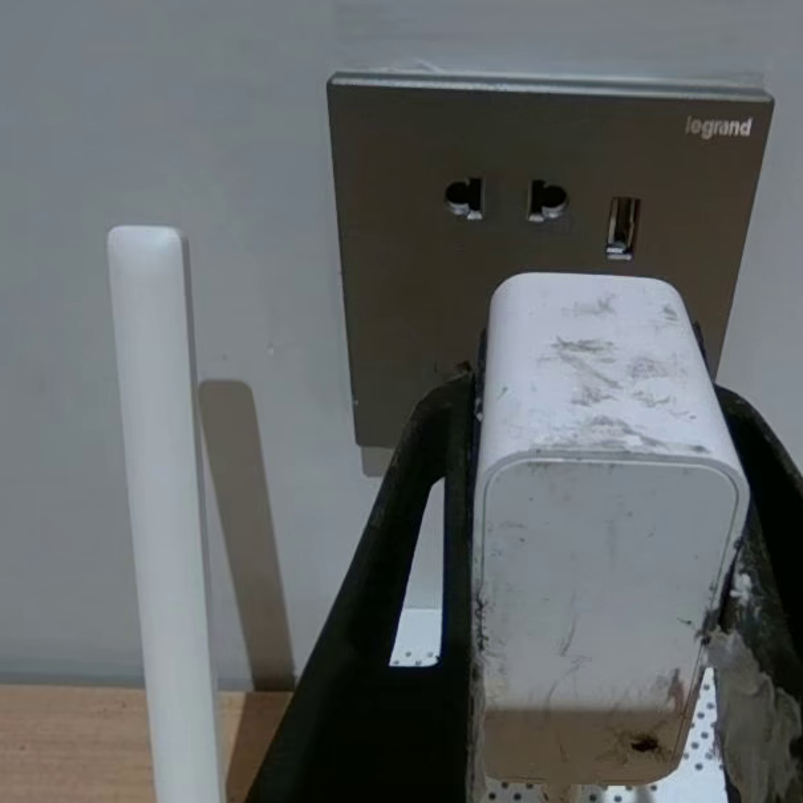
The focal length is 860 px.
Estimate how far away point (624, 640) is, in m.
0.105
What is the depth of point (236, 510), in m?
0.233
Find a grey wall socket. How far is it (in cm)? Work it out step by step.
Position in the image: (401, 315)
Opposite edges: (341, 274), (743, 245)
Span in the image = √((743 - 341)² + (274 - 245)²) = 403 px
Actual span ≈ 8.5 cm
Distance = focal length · actual span / span in the image = 860 · 8.5 / 403 = 18.1 cm
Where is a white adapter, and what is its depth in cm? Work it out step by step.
Position in the image: (604, 514)
Opposite edges: (474, 531), (740, 537)
Span in the image = √((740 - 474)² + (537 - 531)²) = 266 px
Actual span ≈ 3.0 cm
Distance = focal length · actual span / span in the image = 860 · 3.0 / 266 = 9.7 cm
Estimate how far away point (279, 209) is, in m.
0.184
